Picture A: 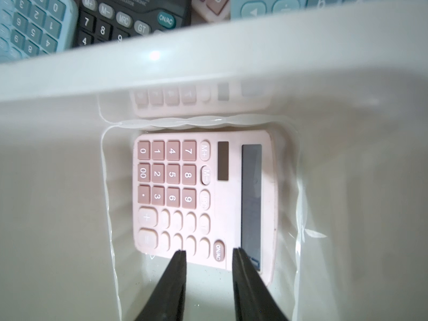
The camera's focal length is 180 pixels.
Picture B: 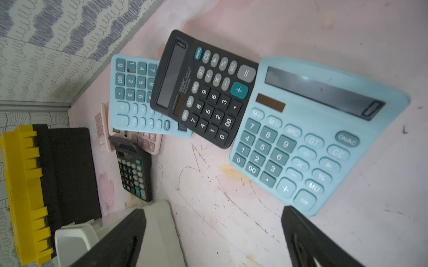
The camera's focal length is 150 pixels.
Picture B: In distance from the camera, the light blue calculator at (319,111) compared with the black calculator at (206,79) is closer.
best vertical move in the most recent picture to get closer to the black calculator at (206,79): up
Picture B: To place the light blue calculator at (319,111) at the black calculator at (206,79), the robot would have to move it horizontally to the left in the image.
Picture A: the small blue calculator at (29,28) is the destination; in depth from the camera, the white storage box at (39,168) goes farther
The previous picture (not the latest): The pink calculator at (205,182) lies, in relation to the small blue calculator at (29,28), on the right side of it in the image.
